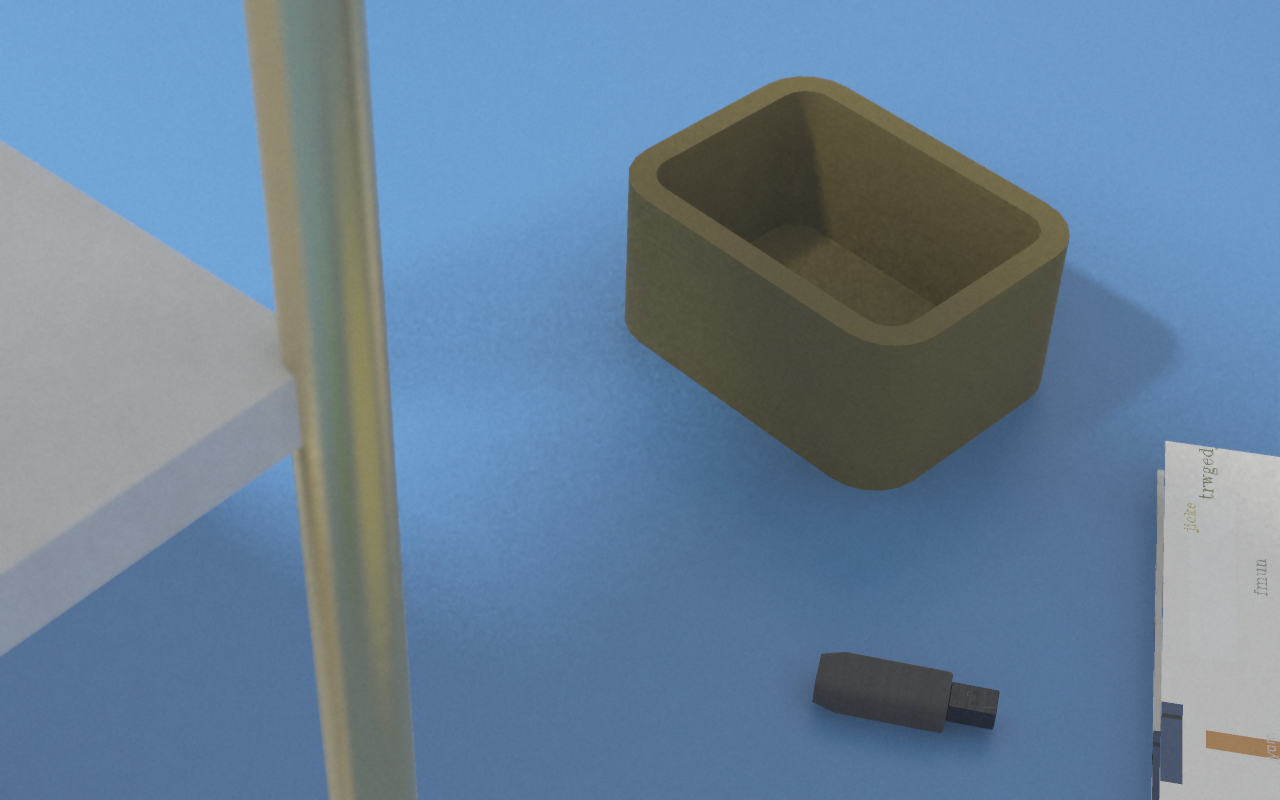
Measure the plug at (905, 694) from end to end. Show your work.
Actual size ≈ 4.5 cm
Endpoints: (816, 677), (996, 712)
Size in the image = √((996 - 816)² + (712 - 677)²) = 183 px
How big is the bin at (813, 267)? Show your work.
Actual size ≈ 13.4 cm
Endpoints: (632, 162), (1032, 394)
Size in the image = √((1032 - 632)² + (394 - 162)²) = 462 px
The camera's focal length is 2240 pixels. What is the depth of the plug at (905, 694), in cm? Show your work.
Depth = focal length · actual size / size in the image = 2240 · 4.5 / 183 = 55.1 cm
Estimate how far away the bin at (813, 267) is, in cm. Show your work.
Depth = focal length · actual size / size in the image = 2240 · 13.4 / 462 = 65.0 cm
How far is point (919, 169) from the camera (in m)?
0.655
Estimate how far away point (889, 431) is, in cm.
60.7
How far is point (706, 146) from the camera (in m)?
0.655
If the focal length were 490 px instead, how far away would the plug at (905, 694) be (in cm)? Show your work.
Depth = focal length · actual size / size in the image = 490 · 4.5 / 183 = 12.0 cm
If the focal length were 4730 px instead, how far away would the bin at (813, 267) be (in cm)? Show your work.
Depth = focal length · actual size / size in the image = 4730 · 13.4 / 462 = 137.2 cm
